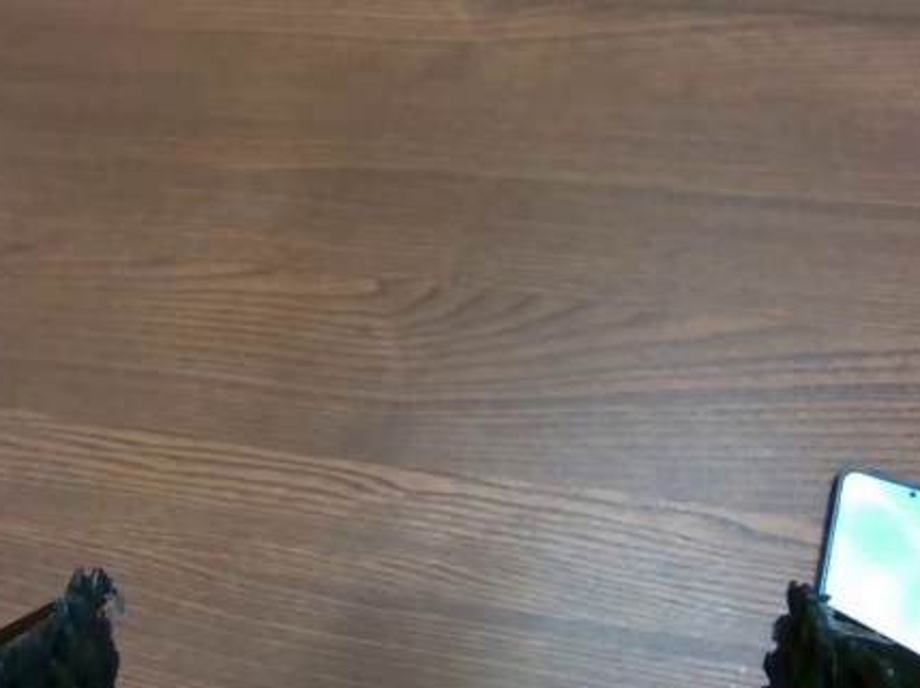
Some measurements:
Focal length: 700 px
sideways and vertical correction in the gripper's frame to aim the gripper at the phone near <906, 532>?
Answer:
To line the gripper up with the phone near <906, 532> in its own frame, it should move 24 centimetres to the right and 16 centimetres down.
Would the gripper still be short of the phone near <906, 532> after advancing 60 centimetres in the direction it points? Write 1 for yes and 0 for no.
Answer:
0
